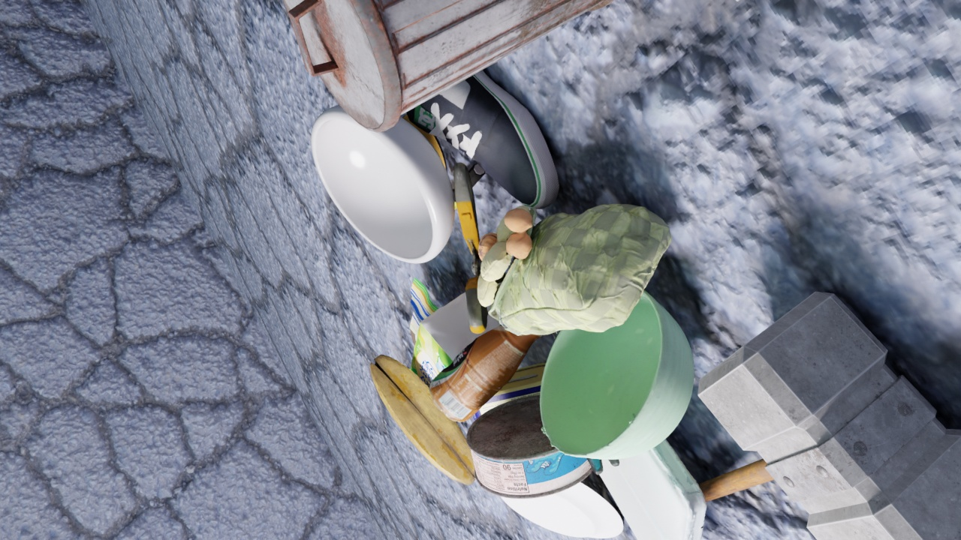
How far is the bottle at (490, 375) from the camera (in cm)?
73.9
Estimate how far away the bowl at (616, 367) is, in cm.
58.3
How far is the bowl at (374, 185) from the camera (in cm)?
69.2
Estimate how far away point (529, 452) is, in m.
0.683
